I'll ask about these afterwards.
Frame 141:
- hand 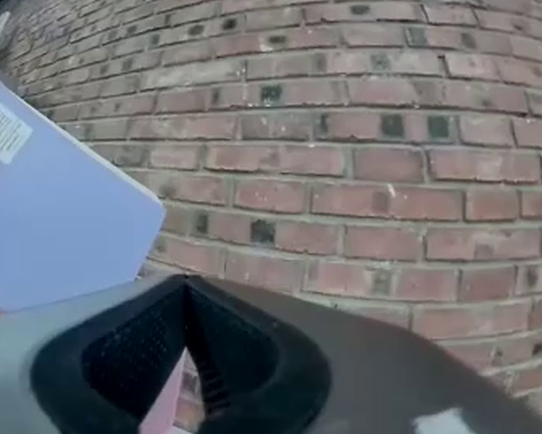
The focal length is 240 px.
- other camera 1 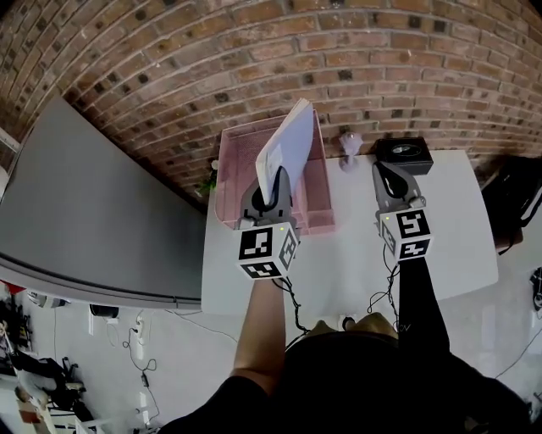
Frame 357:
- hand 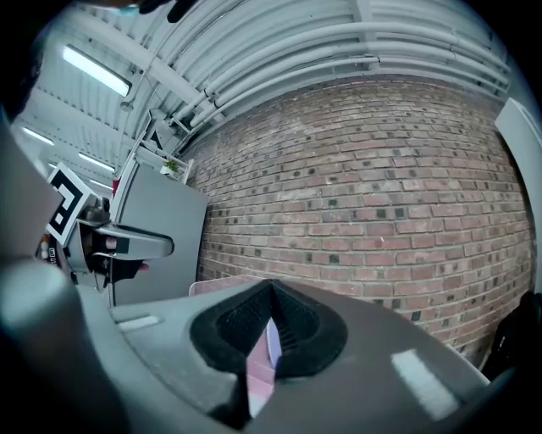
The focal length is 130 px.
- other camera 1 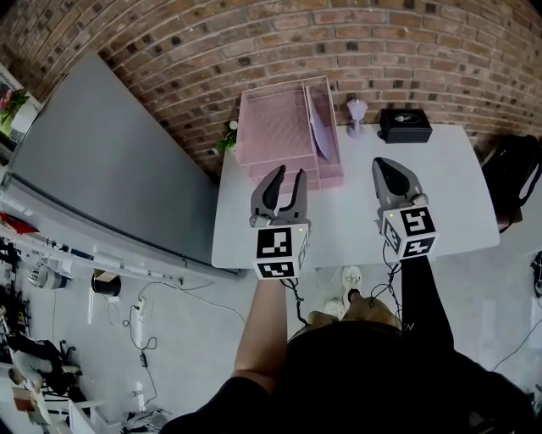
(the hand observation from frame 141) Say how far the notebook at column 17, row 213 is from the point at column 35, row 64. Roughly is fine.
Approx. 893 mm
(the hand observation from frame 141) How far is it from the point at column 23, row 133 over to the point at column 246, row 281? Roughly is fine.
Approx. 358 mm
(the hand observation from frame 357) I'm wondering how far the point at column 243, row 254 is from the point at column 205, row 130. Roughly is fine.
Approx. 1852 mm
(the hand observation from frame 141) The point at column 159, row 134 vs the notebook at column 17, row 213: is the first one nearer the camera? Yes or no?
No
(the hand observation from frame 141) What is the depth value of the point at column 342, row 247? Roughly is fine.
Approx. 385 mm
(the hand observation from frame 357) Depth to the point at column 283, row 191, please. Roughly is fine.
Approx. 656 mm
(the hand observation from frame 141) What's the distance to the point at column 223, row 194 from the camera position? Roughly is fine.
Approx. 404 mm
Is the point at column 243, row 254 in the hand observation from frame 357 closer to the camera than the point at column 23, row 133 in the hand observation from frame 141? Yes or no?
No
